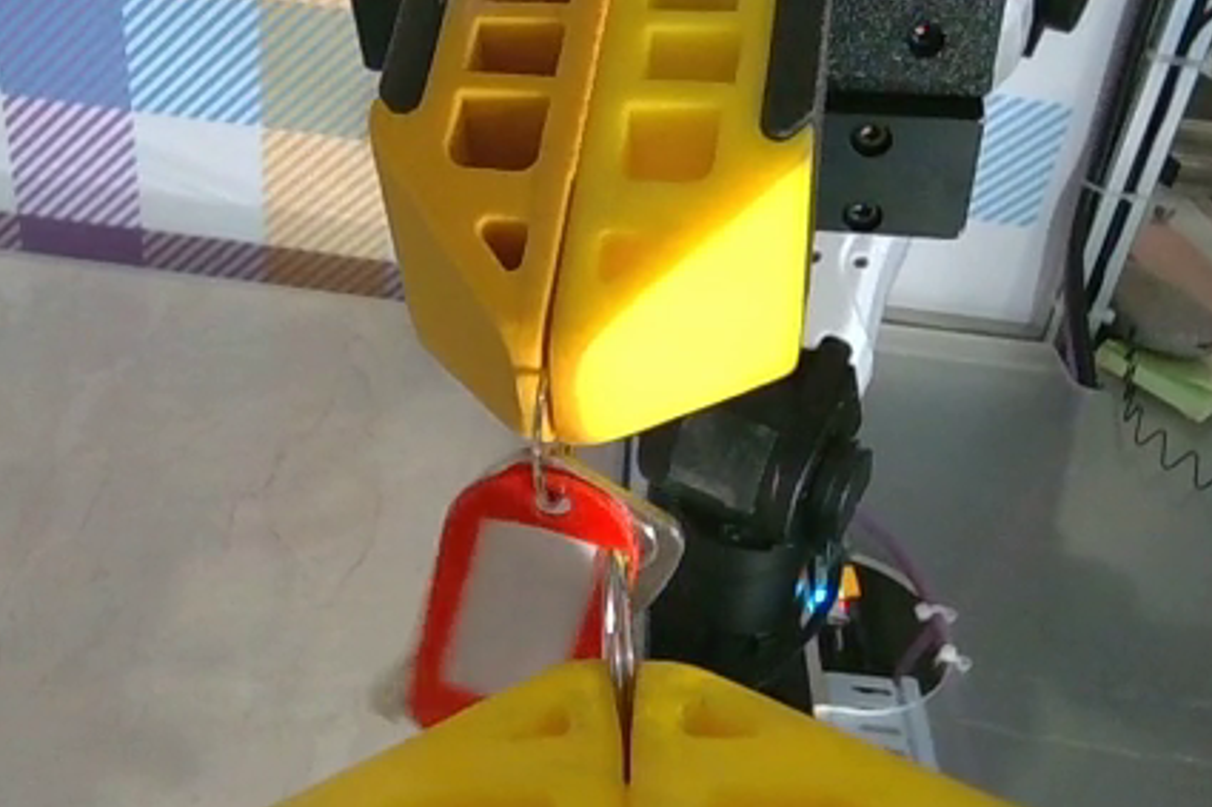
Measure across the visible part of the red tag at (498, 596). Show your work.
Real size ≈ 1.8 cm
Edge pixels: (431, 582), (601, 619)
Apparent size = √((601 - 431)² + (619 - 582)²) = 174 px
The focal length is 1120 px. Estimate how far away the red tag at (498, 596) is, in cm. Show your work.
Distance = focal length · real size / apparent size = 1120 · 1.8 / 174 = 11.6 cm
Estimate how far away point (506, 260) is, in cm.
11.9
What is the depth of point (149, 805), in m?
0.399
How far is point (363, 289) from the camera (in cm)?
80.9
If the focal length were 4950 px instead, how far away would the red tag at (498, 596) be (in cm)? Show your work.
Distance = focal length · real size / apparent size = 4950 · 1.8 / 174 = 51.2 cm
